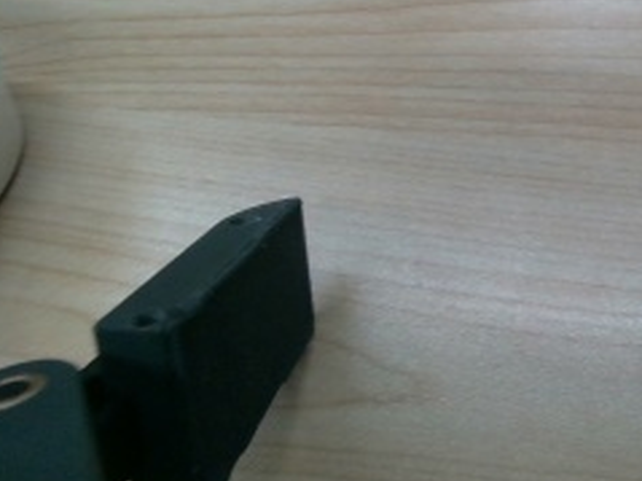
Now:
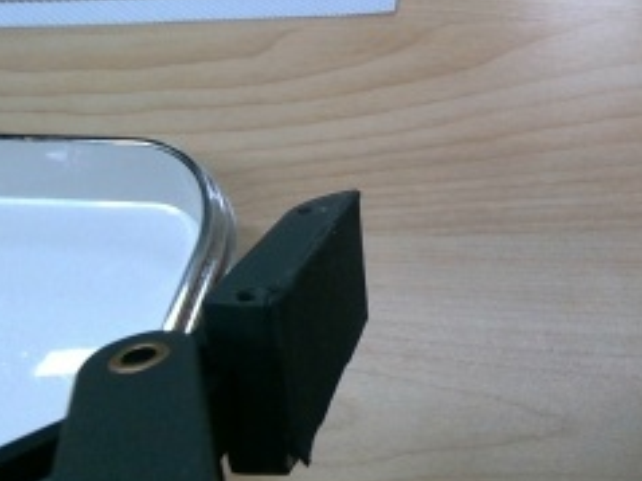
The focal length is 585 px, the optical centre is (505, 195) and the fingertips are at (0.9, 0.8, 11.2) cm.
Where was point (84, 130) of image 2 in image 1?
out of view
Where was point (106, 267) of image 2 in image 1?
out of view
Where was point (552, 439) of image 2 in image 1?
[398, 405]
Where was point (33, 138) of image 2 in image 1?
out of view
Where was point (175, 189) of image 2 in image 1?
out of view
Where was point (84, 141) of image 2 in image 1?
out of view
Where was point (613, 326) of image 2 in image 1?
[509, 261]
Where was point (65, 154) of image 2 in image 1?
out of view
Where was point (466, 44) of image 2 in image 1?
out of view
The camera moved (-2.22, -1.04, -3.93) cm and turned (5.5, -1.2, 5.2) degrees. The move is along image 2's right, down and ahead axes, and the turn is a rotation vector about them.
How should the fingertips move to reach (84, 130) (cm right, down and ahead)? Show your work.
Same point in image 1: out of view, so can't triangulate
Depth by eye ~ 19.0 cm
Right of the camera = (x - centre x) * depth / focal length = (84 - 505) * 19.0 / 585 = -13.7 cm
Down from the camera = (y - centre y) * depth / focal length = (130 - 195) * 19.0 / 585 = -2.1 cm
From the fingertips = (right, down, depth) - fingertips = (-13.7, -2.1, 19.0) - (0.9, 0.8, 11.2) = (-14.6, -2.9, 7.8) cm
If I closed now, would that point be between the fingertips? no
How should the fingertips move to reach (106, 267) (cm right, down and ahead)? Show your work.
Same point in image 1: out of view, so can't triangulate
Depth by eye ~ 15.5 cm
Right of the camera = (x - centre x) * depth / focal length = (106 - 505) * 15.5 / 585 = -10.6 cm
Down from the camera = (y - centre y) * depth / focal length = (267 - 195) * 15.5 / 585 = 1.9 cm
From the fingertips = (right, down, depth) - fingertips = (-10.6, 1.9, 15.5) - (0.9, 0.8, 11.2) = (-11.5, 1.1, 4.3) cm
If I closed now, would that point be between the fingertips? no
